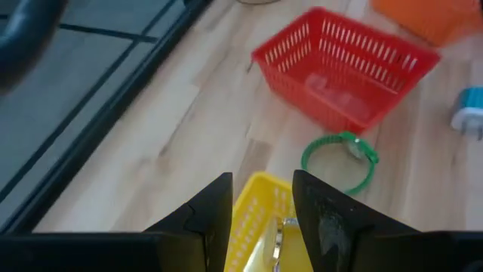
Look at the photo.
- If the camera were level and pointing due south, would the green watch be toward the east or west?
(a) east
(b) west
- b
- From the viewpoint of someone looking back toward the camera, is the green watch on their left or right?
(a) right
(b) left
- b
